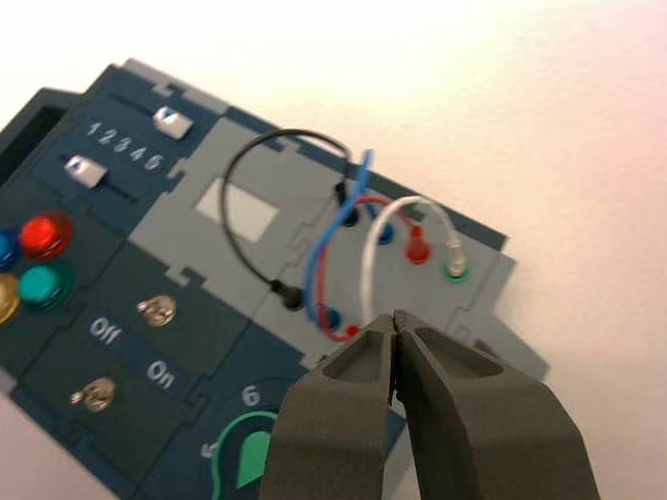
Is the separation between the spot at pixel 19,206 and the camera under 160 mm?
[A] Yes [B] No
B
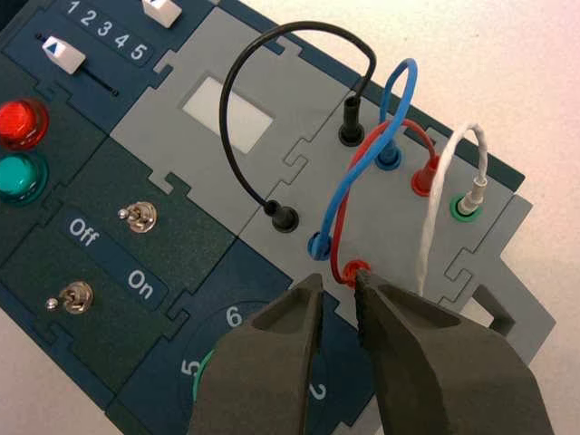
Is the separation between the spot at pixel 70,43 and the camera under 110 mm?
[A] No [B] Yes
A
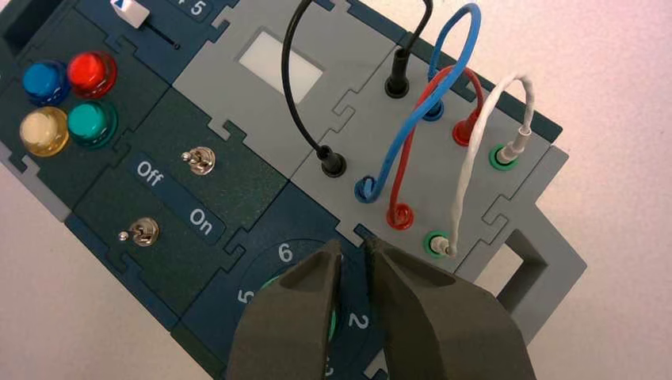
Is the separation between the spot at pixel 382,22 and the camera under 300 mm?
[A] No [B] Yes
B
